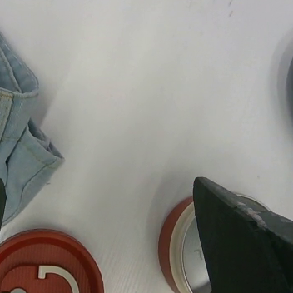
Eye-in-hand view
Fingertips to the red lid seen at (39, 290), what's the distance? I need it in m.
0.18 meters.

